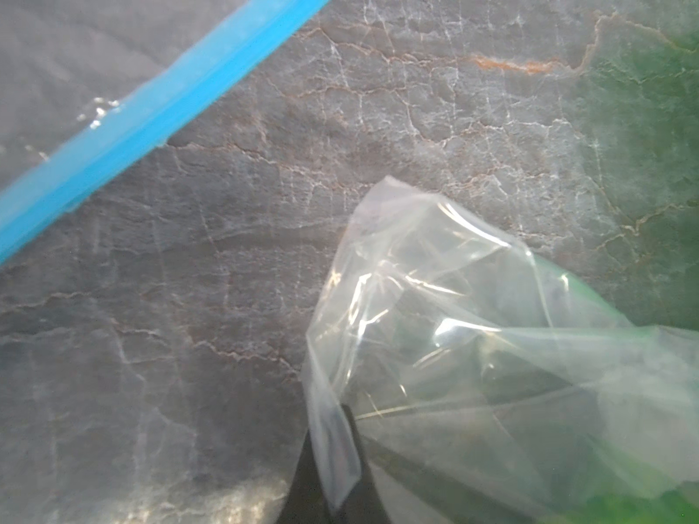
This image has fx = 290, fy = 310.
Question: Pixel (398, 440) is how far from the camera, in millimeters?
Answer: Maybe 123 mm.

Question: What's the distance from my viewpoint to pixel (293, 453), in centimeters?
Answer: The depth is 11.1 cm.

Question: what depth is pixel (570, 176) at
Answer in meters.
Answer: 0.172 m or so.

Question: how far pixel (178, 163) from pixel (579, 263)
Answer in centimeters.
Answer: They're about 20.1 cm apart.

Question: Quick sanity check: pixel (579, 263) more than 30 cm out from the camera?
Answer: No.

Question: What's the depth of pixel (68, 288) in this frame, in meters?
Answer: Its depth is about 0.089 m.

